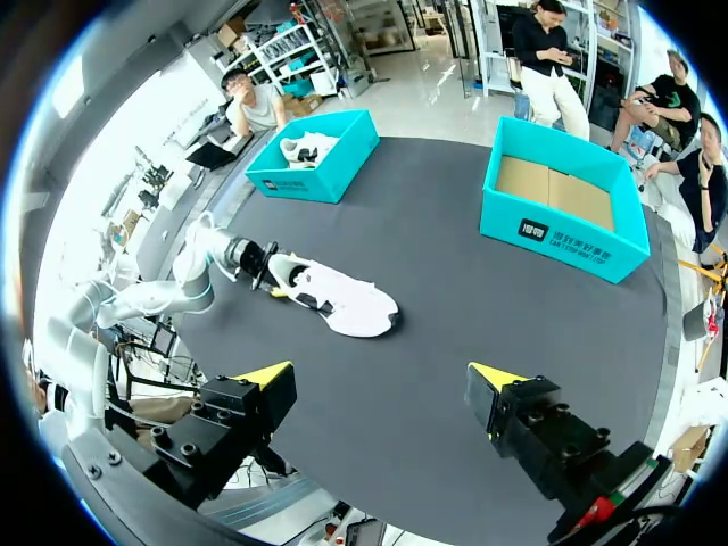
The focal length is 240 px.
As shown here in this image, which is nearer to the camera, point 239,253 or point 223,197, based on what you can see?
point 239,253

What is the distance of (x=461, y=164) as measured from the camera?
58.2 centimetres

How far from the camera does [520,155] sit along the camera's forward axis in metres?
0.519

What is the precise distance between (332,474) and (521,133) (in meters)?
0.917

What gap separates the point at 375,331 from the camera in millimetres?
432

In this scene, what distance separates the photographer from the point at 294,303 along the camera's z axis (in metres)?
0.560

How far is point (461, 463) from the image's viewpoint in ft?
1.061

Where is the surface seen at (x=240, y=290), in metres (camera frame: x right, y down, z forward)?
(-0.432, 0.032, 0.639)

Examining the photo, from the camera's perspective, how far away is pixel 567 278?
39.2 centimetres

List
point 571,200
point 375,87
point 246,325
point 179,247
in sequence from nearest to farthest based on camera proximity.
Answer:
point 571,200
point 246,325
point 179,247
point 375,87

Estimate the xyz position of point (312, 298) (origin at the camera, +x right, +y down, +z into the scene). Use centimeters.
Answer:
(-13.8, 3.7, 45.8)

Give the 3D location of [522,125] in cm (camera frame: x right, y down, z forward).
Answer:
(35.2, -38.7, 42.8)

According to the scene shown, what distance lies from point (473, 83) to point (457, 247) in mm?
2966

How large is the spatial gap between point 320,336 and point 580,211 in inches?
27.69

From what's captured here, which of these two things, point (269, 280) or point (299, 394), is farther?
point (269, 280)

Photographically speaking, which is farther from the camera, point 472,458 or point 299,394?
point 299,394

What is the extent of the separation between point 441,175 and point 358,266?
330 mm

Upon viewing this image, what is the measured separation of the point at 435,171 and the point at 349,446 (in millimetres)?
696

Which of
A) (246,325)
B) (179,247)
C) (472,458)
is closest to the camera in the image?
(472,458)

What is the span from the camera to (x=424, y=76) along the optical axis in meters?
2.482

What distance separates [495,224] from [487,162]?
25.9 cm

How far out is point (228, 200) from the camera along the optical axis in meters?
0.906

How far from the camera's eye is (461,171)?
0.572 m
